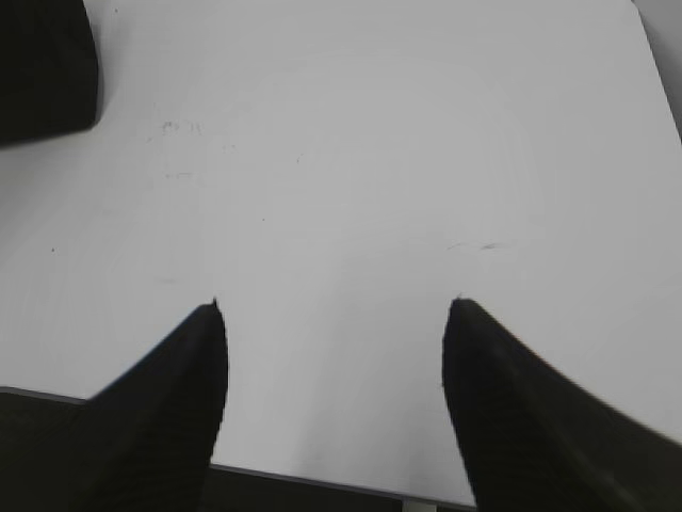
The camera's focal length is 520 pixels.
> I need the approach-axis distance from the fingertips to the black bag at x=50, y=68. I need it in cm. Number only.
32.1
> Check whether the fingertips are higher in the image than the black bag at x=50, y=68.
no
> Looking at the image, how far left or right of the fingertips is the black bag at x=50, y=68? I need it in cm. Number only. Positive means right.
-21.1
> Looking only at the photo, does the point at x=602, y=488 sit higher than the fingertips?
no
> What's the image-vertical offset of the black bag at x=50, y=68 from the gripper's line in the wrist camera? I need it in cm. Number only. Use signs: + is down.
-2.4
